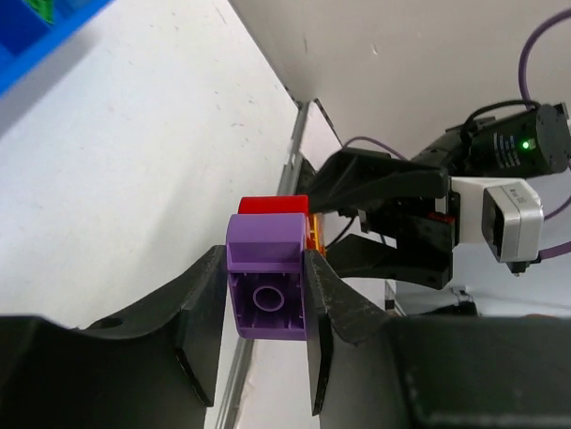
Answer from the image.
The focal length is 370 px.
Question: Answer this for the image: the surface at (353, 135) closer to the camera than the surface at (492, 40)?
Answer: No

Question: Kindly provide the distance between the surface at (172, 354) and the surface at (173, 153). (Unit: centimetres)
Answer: 43.0cm

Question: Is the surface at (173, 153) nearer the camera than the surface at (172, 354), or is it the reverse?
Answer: The surface at (172, 354)

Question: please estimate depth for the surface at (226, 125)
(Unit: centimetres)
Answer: 58.4cm

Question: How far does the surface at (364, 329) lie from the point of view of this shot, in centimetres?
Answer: 6.9cm

